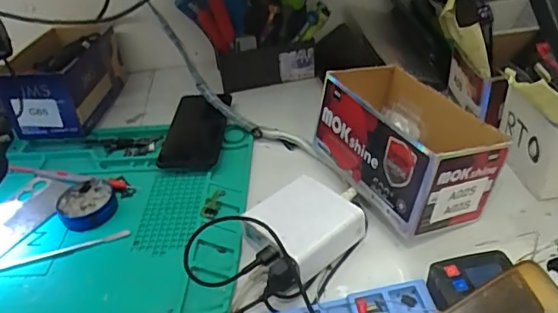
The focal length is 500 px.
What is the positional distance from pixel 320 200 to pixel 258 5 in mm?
371

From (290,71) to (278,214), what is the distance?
0.328 meters

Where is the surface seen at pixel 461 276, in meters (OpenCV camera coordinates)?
(0.150, 0.099, 0.412)

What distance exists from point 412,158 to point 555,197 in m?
0.195

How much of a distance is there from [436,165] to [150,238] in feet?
0.988

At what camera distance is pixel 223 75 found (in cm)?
79.3

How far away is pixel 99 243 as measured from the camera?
0.526 metres

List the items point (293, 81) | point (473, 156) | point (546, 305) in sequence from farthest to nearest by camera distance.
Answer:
1. point (293, 81)
2. point (473, 156)
3. point (546, 305)

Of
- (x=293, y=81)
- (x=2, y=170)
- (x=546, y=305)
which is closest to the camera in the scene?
(x=546, y=305)

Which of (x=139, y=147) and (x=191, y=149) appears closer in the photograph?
(x=139, y=147)

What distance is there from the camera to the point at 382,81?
0.591 metres

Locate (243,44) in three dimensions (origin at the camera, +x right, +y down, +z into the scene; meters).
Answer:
(-0.051, -0.163, 0.727)

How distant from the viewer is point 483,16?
19.86 inches

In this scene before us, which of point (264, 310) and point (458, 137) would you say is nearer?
point (264, 310)

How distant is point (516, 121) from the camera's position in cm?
53.4

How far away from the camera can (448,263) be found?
42.3 cm

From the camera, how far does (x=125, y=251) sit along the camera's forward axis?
1.697 feet

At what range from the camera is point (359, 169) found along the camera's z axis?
51.7cm

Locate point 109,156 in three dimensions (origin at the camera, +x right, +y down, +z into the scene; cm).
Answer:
(-22.1, 0.0, 65.3)

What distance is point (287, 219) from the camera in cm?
48.7

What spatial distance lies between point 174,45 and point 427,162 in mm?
400

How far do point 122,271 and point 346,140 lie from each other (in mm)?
266

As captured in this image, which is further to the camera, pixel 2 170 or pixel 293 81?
pixel 293 81
